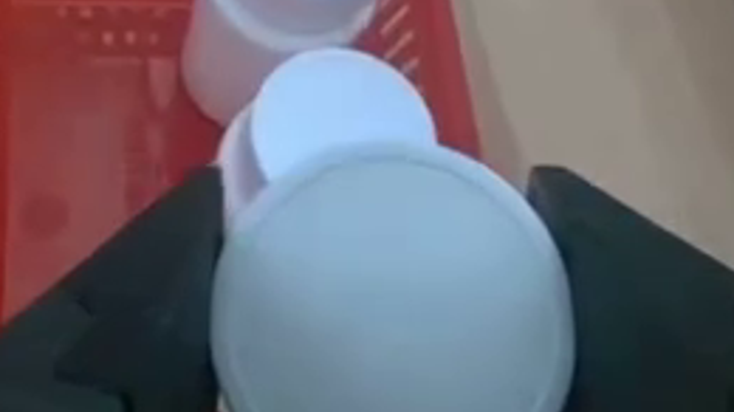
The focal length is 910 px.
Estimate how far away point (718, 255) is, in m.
0.255
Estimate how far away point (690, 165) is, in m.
0.267
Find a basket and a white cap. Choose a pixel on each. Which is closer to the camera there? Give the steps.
Basket: pixel (57, 131), depth: about 23.1 cm
White cap: pixel (390, 294), depth: about 8.7 cm
Depths: 8.7 < 23.1
Closer to the camera: white cap
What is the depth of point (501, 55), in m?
0.271
